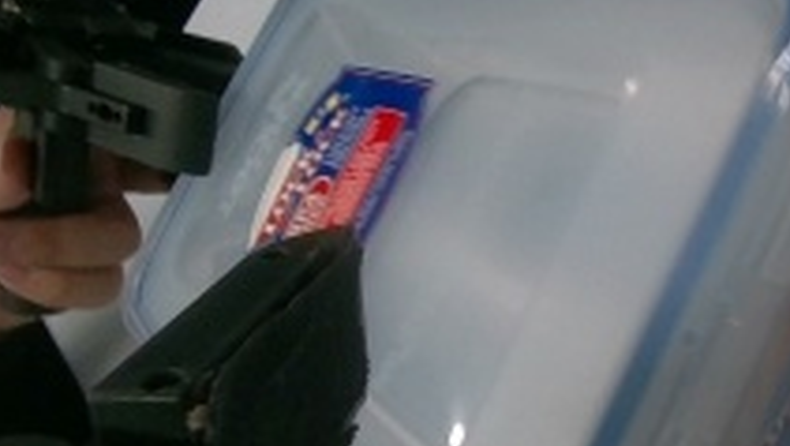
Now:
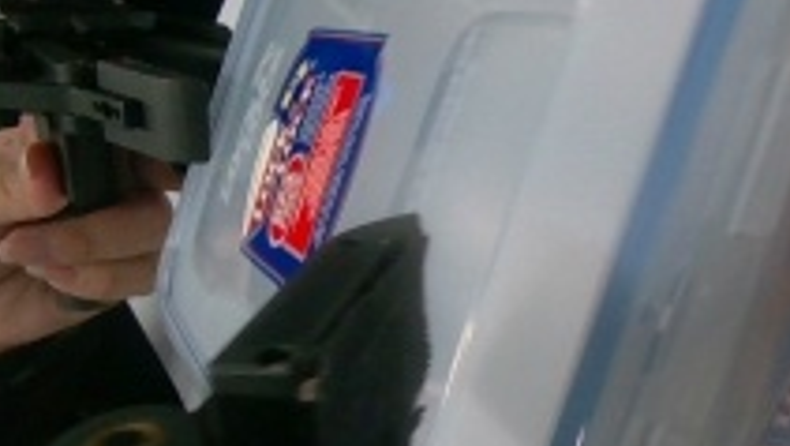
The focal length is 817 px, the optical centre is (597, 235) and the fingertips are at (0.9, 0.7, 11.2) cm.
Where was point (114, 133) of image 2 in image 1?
[103, 135]
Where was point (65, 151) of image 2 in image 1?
[42, 149]
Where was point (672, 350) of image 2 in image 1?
[704, 369]
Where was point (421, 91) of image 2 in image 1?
[460, 135]
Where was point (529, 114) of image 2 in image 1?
[573, 170]
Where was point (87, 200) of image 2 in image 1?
[56, 202]
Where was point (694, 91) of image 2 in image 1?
[738, 168]
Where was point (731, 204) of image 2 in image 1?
[765, 256]
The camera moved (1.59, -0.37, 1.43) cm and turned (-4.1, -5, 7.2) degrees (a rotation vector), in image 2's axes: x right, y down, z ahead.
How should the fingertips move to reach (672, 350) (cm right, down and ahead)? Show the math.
In image 1: (704, 369)
Lens distortion: small
Without the rotation = (704, 369) rotated by (4.1, 5, -7.2) degrees = (789, 292)
Shift in x = 789 - 672 = 117 px
Pixels from centre = 789 - 597 = 192 px
Depth = (focal length · move right - pixels from centre · move ahead) / shift = (817 · 1.59 - 192 · 1.43) / 117 = (1299.03 - 274.56) / 117 = 1024.47 / 117 = 8.8 cm
Right of the camera = (x - centre x) · depth / focal length = (672 - 597) · 8.8 / 817 = 0.8 cm
Down from the camera = (y - centre y) · depth / focal length = (350 - 235) · 8.8 / 817 = 1.2 cm
Offset = (right, down, depth) - fingertips = (0.8, 1.2, 8.8) - (0.9, 0.7, 11.2) = (-0.1, 0.5, -2.4) cm
Is that point where the fingertips would close? maybe
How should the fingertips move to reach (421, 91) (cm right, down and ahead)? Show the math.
In image 1: (460, 135)
Lens distortion: small
Without the rotation = (460, 135) rotated by (4.1, 5, -7.2) degrees = (516, 90)
Shift in x = 516 - 421 = 95 px
Pixels from centre = 516 - 597 = -81 px
Depth = (focal length · move right - pixels from centre · move ahead) / shift = (817 · 1.59 - (-81) · 1.43) / 95 = (1299.03 - (-115.83)) / 95 = 1414.86 / 95 = 14.9 cm
Right of the camera = (x - centre x) · depth / focal length = (421 - 597) · 14.9 / 817 = -3.2 cm
Down from the camera = (y - centre y) · depth / focal length = (91 - 235) · 14.9 / 817 = -2.6 cm
Offset = (right, down, depth) - fingertips = (-3.2, -2.6, 14.9) - (0.9, 0.7, 11.2) = (-4.1, -3.3, 3.7) cm
Is that point where the fingertips would close? no
